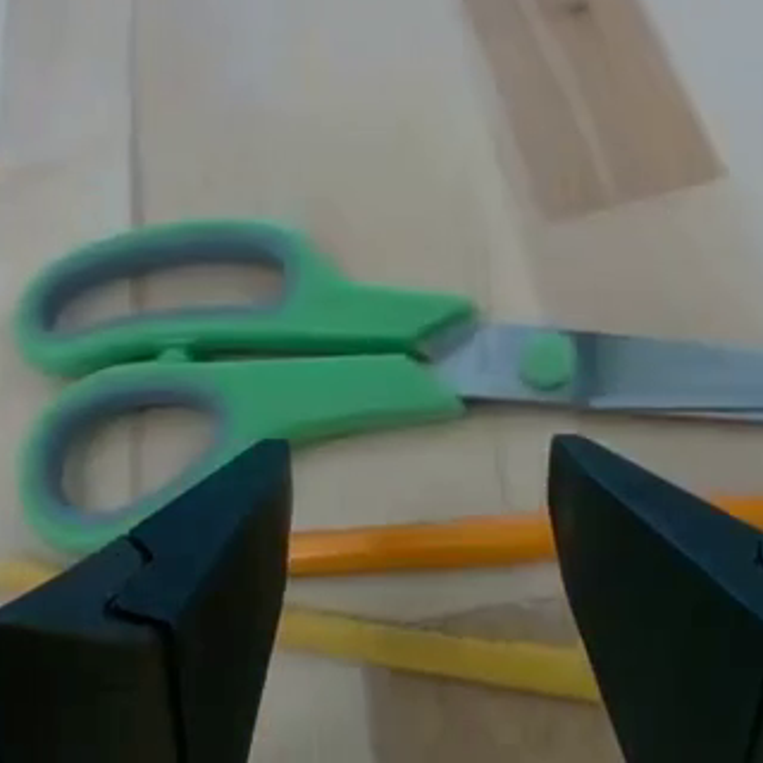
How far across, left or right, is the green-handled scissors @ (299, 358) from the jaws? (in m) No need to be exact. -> 0.02 metres to the left
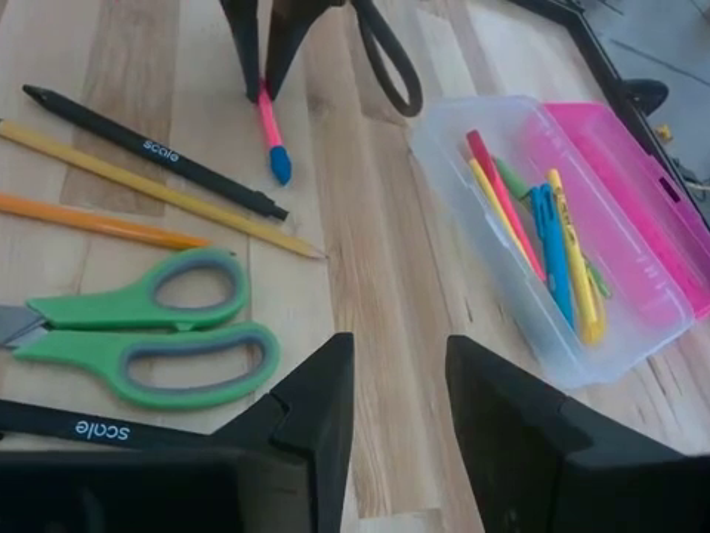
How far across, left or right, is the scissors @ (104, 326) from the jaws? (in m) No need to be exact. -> 0.11 metres to the left
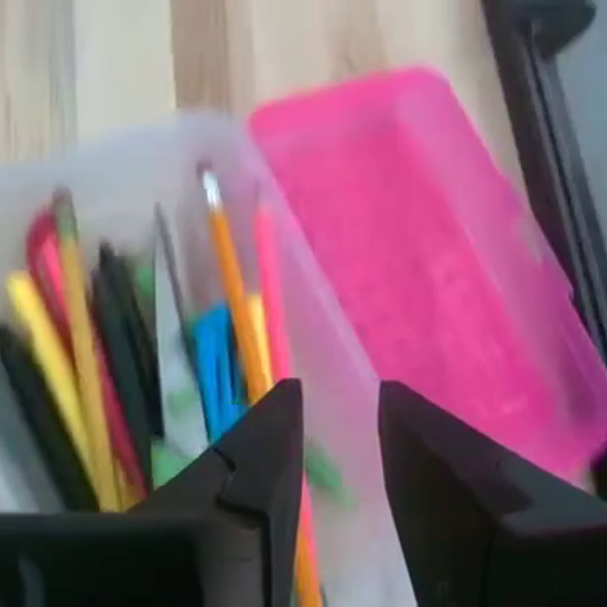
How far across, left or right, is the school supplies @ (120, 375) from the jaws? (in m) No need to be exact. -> 0.07 metres to the left
